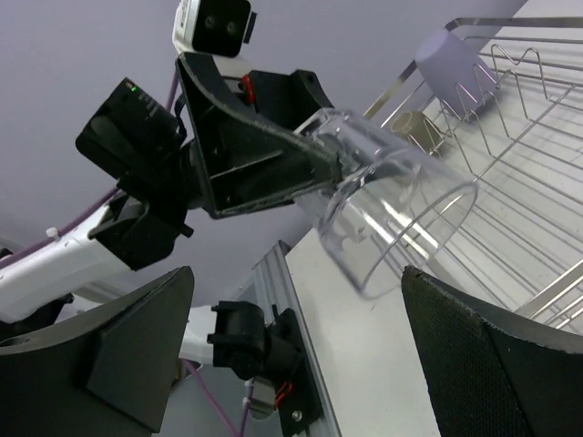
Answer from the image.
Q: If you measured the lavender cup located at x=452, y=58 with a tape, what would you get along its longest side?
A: 12.5 cm
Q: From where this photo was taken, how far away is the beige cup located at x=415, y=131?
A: 52.3 cm
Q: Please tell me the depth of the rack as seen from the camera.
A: 43.6 cm
